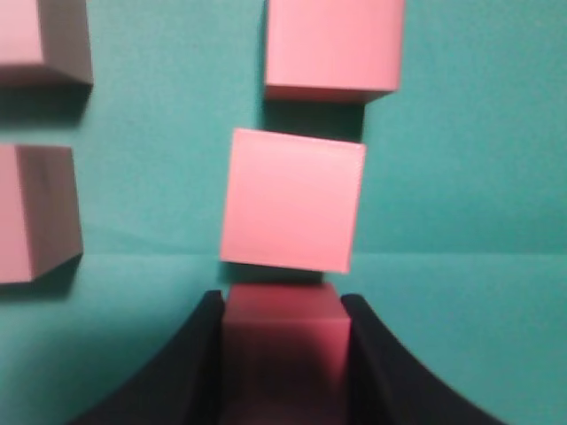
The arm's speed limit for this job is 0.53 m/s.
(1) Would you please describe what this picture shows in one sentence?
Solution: Several pink blocks rest on a teal surface, while a dark red block sits between the dark fingers of a gripper at the bottom of the picture.
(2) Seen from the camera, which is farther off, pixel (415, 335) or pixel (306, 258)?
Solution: pixel (415, 335)
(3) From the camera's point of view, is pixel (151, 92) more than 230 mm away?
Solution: no
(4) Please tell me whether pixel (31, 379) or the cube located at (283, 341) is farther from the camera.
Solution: pixel (31, 379)
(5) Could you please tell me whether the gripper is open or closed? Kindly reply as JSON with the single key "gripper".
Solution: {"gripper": "closed"}
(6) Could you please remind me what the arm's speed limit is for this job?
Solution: It is 0.53 m/s.
